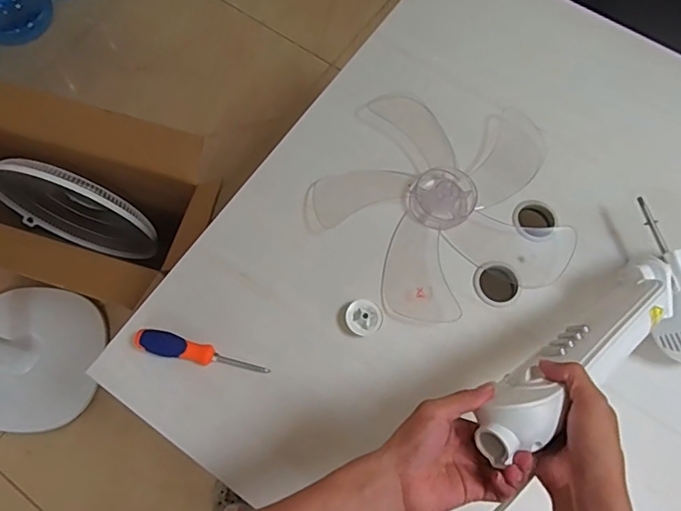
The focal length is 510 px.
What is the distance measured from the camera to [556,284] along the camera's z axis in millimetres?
748

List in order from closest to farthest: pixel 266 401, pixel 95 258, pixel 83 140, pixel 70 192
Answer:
1. pixel 266 401
2. pixel 83 140
3. pixel 70 192
4. pixel 95 258

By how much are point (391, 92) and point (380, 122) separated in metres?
0.062

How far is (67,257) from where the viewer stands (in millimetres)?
1542

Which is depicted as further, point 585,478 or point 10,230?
point 10,230

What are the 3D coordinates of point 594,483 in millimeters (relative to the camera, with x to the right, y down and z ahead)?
(199, 179, 412)

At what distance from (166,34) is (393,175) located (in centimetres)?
145.1

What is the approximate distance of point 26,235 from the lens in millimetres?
1415

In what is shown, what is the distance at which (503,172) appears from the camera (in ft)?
2.654

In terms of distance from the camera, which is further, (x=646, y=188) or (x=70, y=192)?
(x=70, y=192)

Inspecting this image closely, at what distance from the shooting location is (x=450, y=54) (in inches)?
34.63

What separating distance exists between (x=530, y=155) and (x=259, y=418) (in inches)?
22.56

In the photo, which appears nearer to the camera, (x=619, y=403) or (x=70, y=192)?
(x=619, y=403)

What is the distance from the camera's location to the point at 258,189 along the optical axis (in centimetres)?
76.2

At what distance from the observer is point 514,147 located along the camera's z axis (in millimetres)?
819

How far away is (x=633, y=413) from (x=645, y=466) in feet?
0.233

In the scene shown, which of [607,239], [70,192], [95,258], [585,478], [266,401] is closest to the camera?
[585,478]

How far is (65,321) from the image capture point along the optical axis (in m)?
1.323

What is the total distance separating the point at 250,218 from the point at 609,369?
49.1cm

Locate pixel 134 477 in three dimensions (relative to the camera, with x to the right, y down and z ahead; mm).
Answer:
(-510, 548, 1225)

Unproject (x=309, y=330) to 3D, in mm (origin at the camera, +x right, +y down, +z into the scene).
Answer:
(-44, 105, 707)

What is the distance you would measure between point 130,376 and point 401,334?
0.369 metres

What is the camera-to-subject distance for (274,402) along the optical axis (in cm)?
67.4
